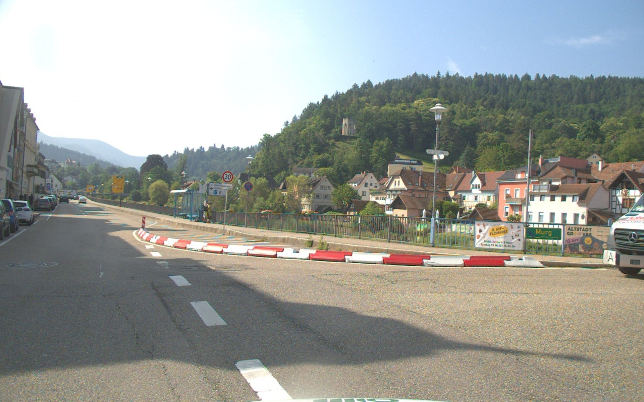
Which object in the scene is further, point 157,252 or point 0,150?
point 0,150

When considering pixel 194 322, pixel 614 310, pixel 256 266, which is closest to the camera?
pixel 194 322

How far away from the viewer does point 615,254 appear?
12250 mm

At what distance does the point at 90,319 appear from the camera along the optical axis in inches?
258

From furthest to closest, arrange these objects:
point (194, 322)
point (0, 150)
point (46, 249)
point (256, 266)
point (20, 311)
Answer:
point (0, 150)
point (46, 249)
point (256, 266)
point (20, 311)
point (194, 322)

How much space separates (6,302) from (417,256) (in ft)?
30.3

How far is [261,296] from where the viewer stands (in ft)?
27.1

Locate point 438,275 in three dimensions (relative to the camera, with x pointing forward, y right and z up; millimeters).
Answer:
(11236, 2314, -1537)

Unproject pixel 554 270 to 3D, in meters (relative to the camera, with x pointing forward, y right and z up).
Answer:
(12.60, 5.29, -1.61)

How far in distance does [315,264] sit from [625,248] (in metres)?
6.96

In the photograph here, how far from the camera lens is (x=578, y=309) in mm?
7682

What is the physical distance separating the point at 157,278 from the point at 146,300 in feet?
7.27

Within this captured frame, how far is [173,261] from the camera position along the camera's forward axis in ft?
44.2

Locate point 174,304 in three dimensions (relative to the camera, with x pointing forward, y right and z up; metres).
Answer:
(7.59, -2.14, -1.42)

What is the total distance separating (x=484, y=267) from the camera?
1304 centimetres

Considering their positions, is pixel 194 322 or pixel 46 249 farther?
pixel 46 249

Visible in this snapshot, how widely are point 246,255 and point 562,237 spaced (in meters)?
9.00

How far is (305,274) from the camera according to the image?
428 inches

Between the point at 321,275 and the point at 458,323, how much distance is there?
4.61 m

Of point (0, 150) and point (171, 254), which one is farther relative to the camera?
point (0, 150)

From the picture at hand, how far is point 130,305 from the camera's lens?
23.9 ft

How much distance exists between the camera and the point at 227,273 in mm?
10861

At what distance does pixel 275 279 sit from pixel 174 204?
143 feet
